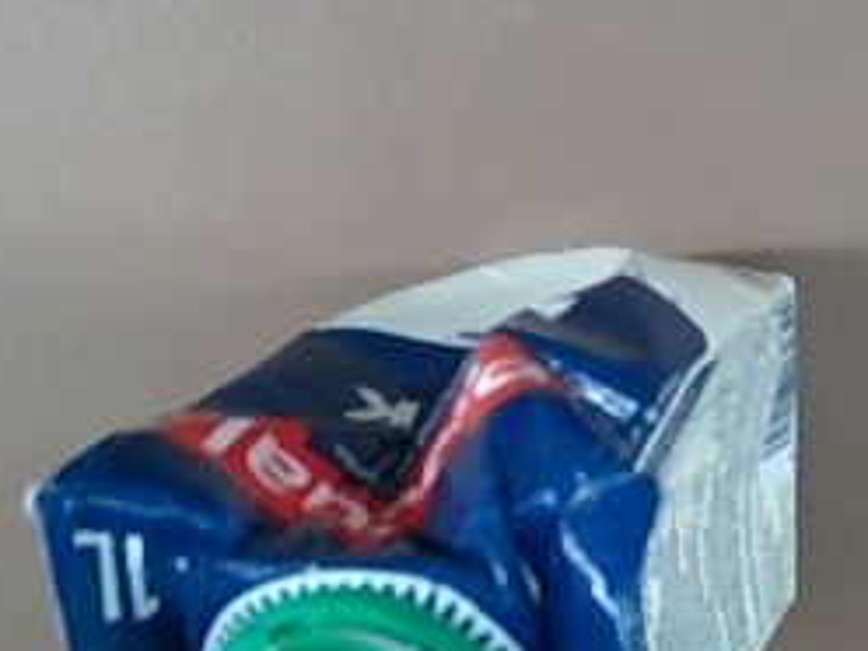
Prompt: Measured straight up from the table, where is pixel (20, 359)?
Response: ~0.000 meters

